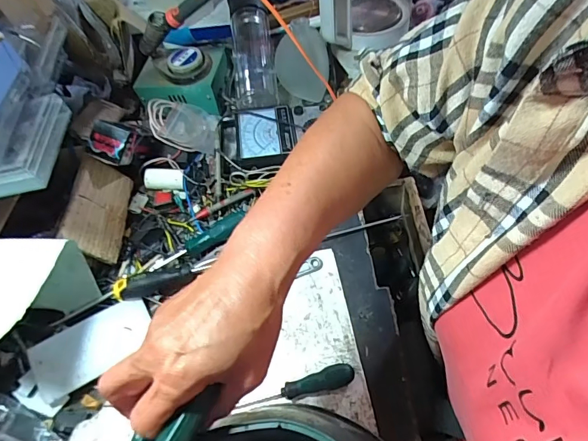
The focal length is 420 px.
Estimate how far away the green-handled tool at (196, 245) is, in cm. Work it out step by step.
Edge pixels: (151, 271), (244, 211)
Physical size across the line of sight ≈ 15.1 cm
Size in pixels = √((244 − 151)² + (271 − 211)²) = 111 px
Depth = focal length × physical size / size in pixels = 420 × 15.1 / 111 = 57.1 cm
